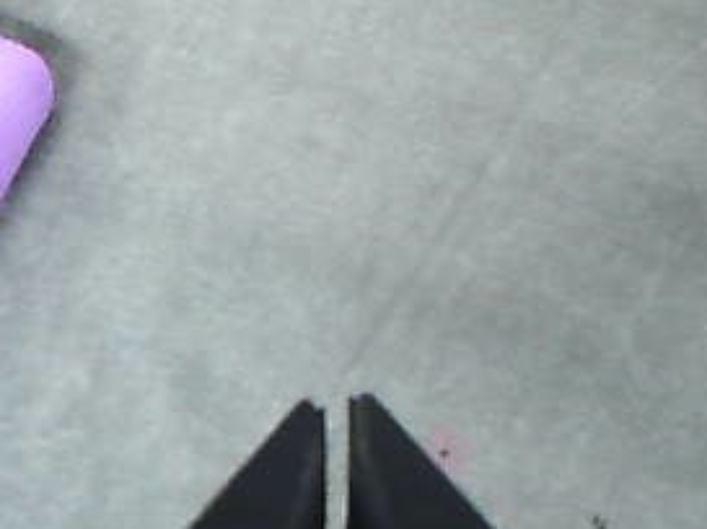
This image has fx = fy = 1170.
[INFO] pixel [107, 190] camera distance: 0.30m
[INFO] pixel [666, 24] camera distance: 0.29m
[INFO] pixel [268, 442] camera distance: 0.11m
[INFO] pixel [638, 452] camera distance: 0.27m
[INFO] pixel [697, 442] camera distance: 0.27m
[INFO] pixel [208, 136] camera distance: 0.30m
